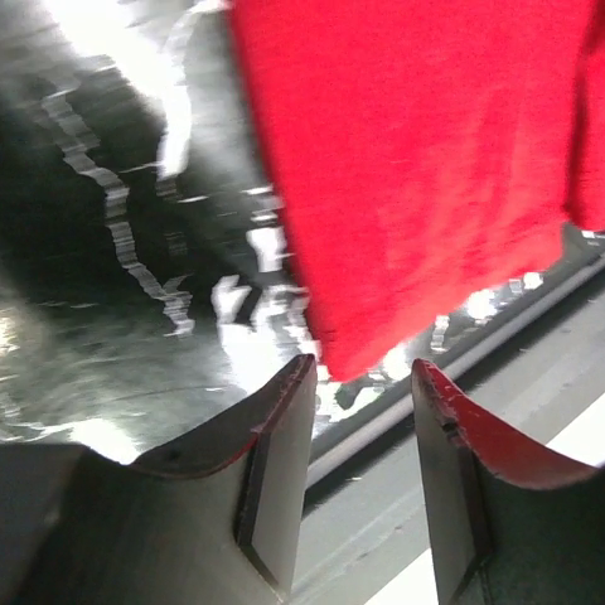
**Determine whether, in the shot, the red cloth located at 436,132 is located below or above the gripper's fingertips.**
above

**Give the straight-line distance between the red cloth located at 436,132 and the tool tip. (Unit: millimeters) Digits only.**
75

